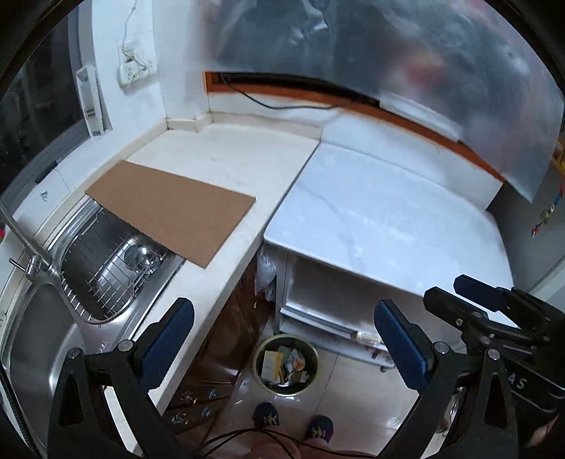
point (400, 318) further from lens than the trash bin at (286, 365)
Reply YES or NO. NO
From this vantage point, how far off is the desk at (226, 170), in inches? about 19.6 inches
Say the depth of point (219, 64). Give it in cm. about 43.0 centimetres
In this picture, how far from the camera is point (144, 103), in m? about 0.538 metres
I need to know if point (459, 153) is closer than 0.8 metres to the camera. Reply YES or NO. YES
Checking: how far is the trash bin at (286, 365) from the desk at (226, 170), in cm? about 75.1 centimetres
